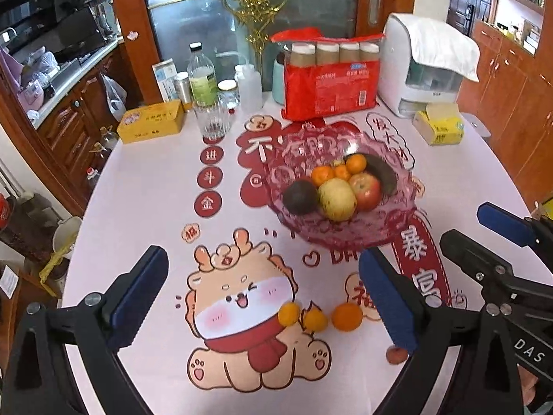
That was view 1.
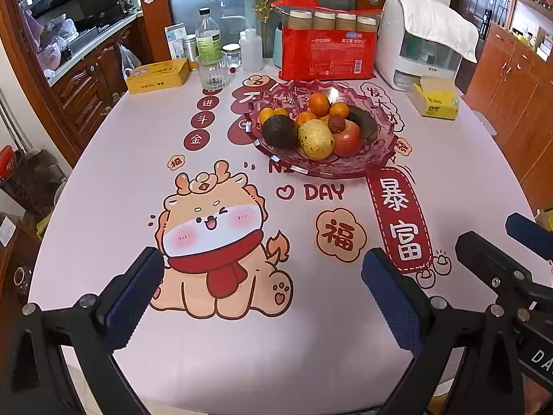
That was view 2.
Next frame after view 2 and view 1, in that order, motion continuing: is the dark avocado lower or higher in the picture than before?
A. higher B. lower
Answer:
B.
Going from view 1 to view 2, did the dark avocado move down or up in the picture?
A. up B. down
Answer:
A.
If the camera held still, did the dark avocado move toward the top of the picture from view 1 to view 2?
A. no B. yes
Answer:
B.
